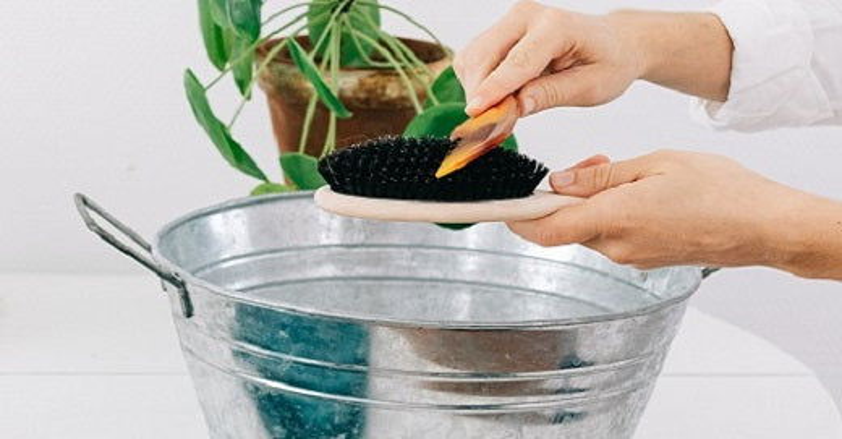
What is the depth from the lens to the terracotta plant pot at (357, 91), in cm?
145.4
